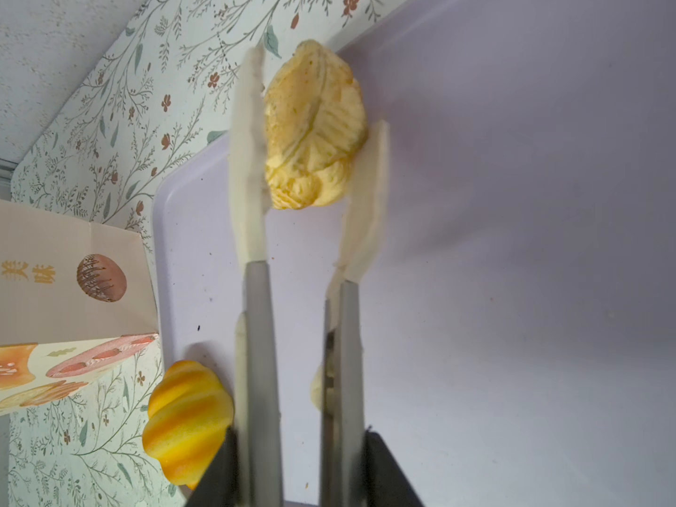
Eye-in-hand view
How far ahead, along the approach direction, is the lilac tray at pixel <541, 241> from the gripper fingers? 7.3 centimetres.
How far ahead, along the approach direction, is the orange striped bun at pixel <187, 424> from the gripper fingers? 8.9 centimetres.
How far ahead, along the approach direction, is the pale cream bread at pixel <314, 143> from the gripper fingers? 10.6 centimetres.
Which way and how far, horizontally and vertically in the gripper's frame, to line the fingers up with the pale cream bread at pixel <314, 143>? Right 0.7 centimetres and up 7.0 centimetres.
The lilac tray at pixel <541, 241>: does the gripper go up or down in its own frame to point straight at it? Up.
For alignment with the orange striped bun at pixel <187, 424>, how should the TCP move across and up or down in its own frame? Left 8.0 centimetres and down 10.0 centimetres.
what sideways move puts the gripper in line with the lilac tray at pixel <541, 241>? Right 11.1 centimetres.
